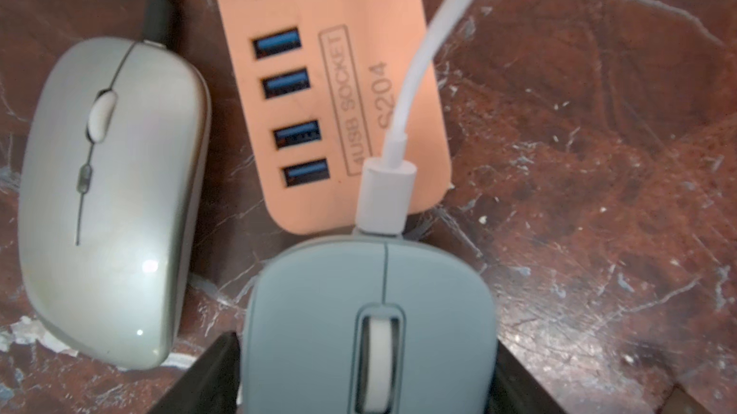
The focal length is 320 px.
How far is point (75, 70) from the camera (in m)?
0.101
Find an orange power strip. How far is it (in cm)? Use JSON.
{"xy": [335, 104], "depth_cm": 8.0}
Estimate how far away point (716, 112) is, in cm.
9.7
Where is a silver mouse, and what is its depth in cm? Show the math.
Location: (112, 197)
Edges: (83, 352), (134, 41)
Apparent size = sqrt((134 - 83)^2 + (352 - 41)^2) = 315 px
Actual size: about 10.1 cm
Depth = focal length * actual size / apparent size = 320 * 10.1 / 315 = 10.3 cm
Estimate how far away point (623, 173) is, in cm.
10.2
